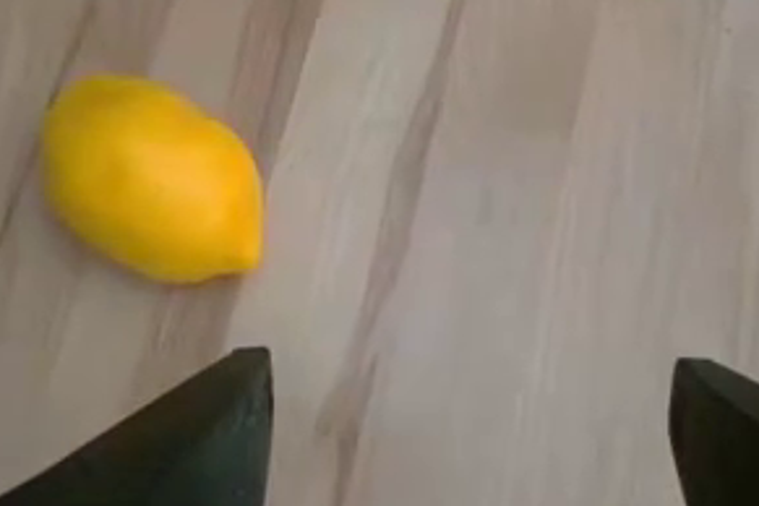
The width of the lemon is 1.8 in.
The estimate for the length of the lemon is 2.6 in.
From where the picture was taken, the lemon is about 8.6 in away.
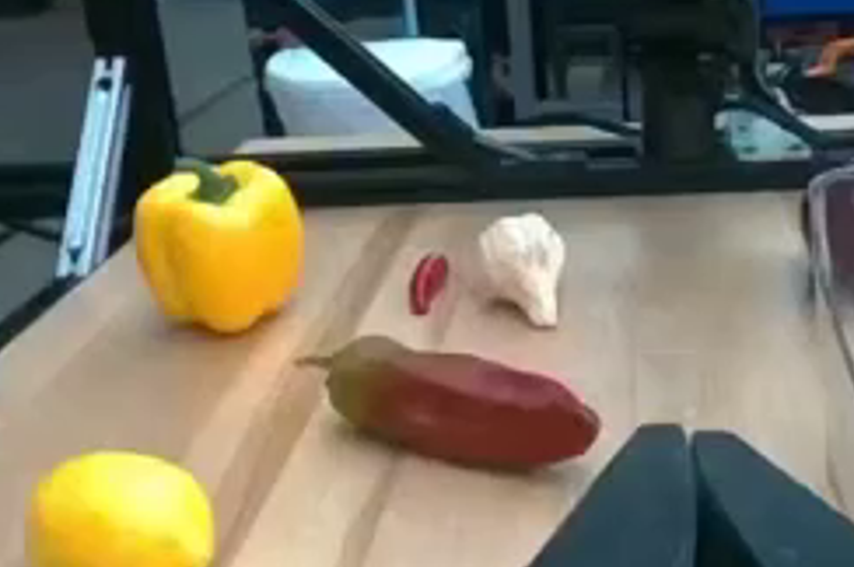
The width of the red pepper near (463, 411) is 1.6 in.
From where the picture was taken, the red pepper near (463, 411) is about 17.6 in away.
